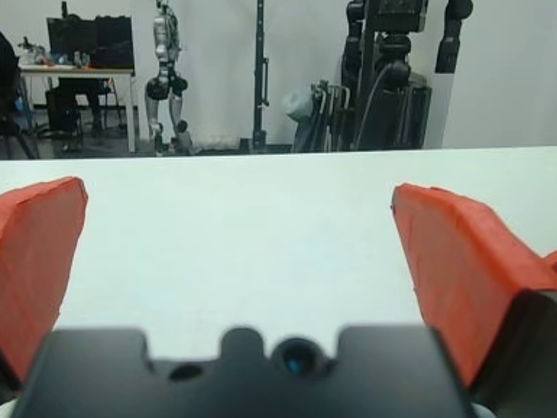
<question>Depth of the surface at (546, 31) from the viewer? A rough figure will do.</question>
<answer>About 2.6 meters from the camera.</answer>
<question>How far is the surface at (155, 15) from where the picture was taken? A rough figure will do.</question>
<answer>It's 3.2 meters away.</answer>
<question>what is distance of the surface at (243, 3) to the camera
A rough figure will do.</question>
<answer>Looks like 3.3 meters.</answer>
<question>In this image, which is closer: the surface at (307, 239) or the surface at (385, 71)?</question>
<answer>The surface at (307, 239), it seems.</answer>
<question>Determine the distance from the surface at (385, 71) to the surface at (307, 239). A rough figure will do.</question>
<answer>The distance is about 1.9 meters.</answer>
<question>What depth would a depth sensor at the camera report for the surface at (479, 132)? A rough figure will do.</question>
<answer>Depth: 2.8 meters.</answer>
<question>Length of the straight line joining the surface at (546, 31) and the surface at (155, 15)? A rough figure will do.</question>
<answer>roughly 2.5 meters</answer>
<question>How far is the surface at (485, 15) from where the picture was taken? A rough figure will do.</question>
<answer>Its depth is about 2.6 meters.</answer>
